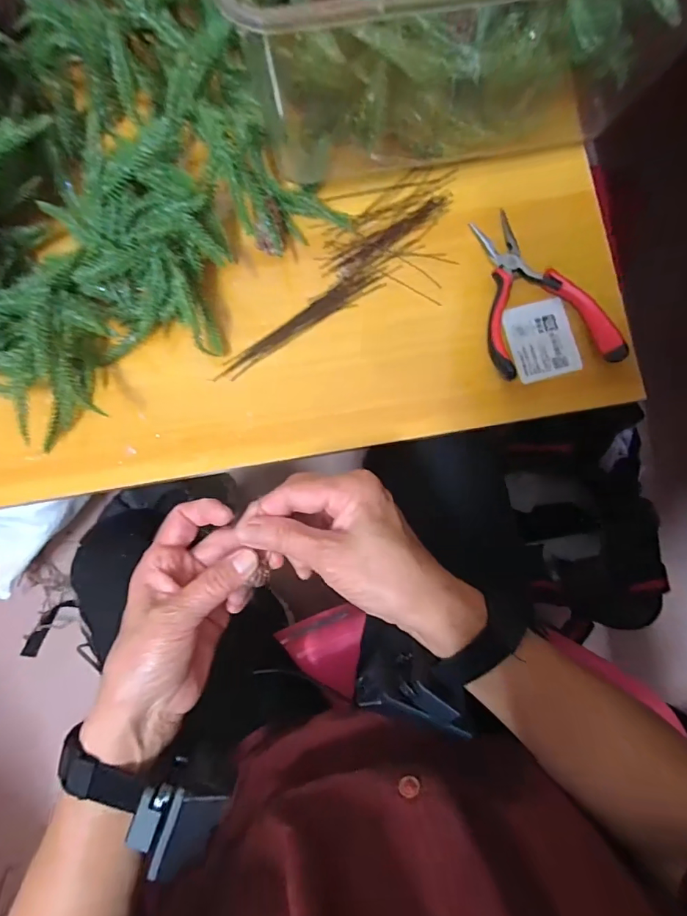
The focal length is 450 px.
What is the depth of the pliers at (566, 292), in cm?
33.8
